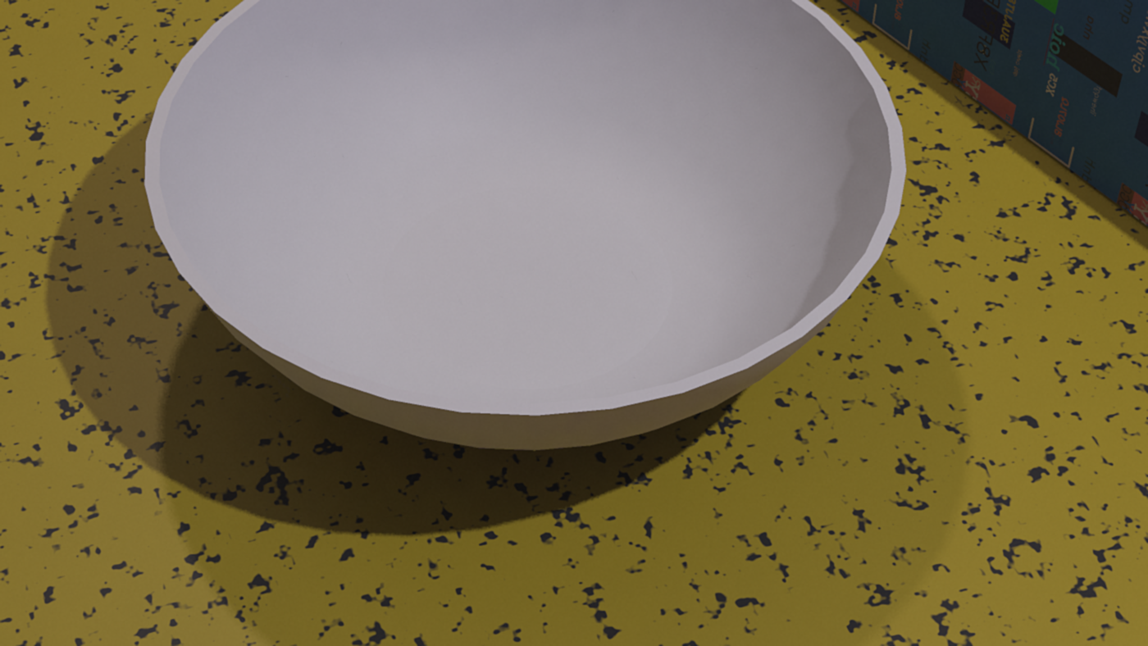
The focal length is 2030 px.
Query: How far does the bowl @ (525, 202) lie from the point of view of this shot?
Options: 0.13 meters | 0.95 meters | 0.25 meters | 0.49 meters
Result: 0.49 meters
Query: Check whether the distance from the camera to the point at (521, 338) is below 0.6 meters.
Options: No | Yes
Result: Yes
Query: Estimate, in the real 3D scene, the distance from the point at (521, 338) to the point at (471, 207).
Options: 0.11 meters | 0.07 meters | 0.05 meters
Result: 0.05 meters
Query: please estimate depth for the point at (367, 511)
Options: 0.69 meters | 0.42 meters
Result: 0.42 meters
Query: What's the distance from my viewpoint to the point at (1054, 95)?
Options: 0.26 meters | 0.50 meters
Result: 0.50 meters
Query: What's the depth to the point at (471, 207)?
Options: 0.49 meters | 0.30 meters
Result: 0.49 meters
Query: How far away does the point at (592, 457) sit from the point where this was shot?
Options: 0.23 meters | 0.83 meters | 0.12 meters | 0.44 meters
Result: 0.44 meters
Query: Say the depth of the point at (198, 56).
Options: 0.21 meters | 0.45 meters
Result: 0.45 meters
